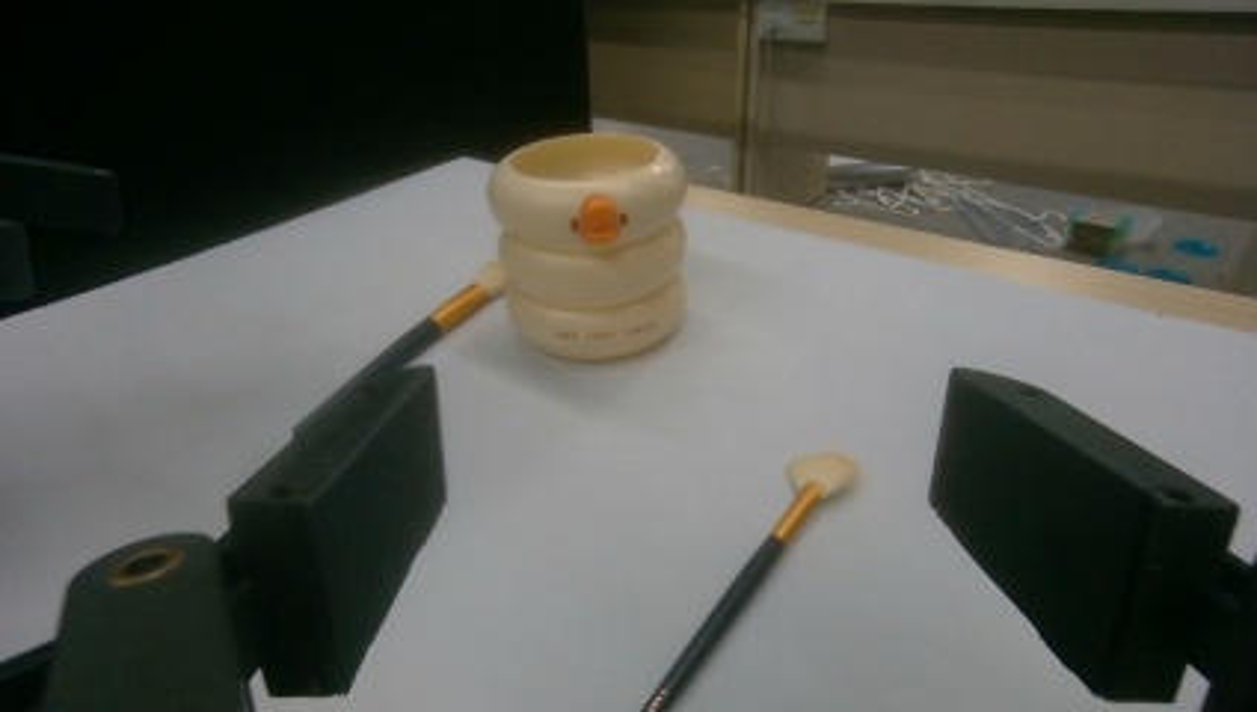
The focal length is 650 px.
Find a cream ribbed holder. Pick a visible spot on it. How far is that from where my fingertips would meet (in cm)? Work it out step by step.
Where the fingertips would meet: at (678, 393), depth ≈ 11.2 cm
Cream ribbed holder: at (588, 191), depth ≈ 29.4 cm
Forward = object depth - fingertip depth = 29.4 - 11.2 = 18.2 cm
Right of the fingertips ≈ -2.7 cm
Down from the fingertips ≈ -8.1 cm
Straight-line distance = √(forward² + right² + down²) = √(18.2² + (-2.7)² + (-8.1)²) = 20.1 cm
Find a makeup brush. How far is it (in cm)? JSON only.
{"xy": [822, 476], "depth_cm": 26.5}
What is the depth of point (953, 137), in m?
1.488
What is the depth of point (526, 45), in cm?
131.2
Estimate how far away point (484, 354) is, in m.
0.361
